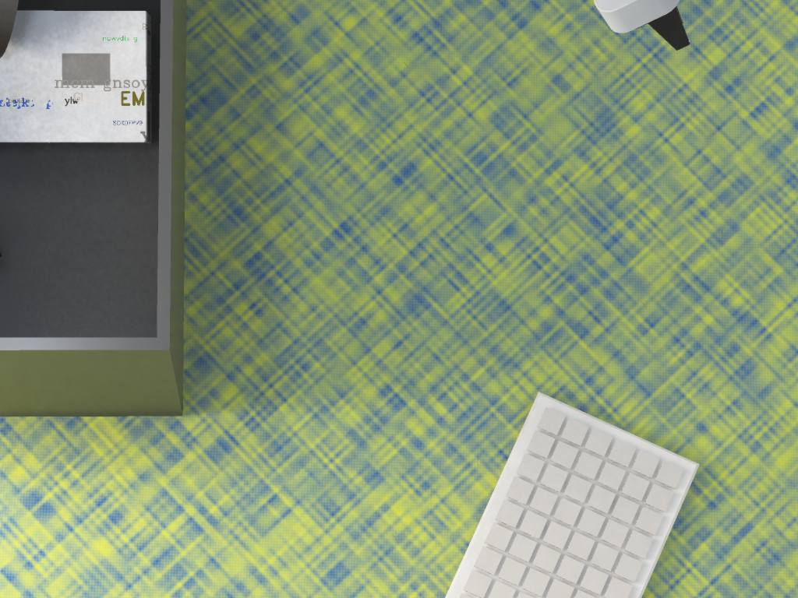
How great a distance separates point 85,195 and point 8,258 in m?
0.07

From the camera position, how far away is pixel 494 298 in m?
2.09

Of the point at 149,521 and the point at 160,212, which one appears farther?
the point at 149,521

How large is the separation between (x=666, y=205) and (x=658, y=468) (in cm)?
20.6

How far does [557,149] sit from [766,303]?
19.7 centimetres

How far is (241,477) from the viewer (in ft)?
6.72

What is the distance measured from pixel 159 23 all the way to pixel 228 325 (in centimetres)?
24.3

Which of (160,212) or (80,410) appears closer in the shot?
(160,212)

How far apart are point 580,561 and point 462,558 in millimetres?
87

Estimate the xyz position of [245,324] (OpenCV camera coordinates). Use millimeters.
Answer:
(-115, 19, 2075)

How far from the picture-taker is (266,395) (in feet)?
6.77

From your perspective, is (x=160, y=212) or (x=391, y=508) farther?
(x=391, y=508)

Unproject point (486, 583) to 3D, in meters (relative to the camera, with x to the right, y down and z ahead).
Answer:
(0.064, 0.207, 2.018)

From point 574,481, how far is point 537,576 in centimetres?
7.6

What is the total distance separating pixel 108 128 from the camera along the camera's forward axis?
2.04 meters

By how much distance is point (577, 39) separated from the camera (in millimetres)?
2139

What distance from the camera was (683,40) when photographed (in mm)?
1962

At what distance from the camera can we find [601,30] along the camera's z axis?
2141mm

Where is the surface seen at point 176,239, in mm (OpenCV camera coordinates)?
(-156, -42, 1951)

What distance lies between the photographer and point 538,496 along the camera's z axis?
80.09 inches

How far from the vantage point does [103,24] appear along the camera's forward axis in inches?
80.20
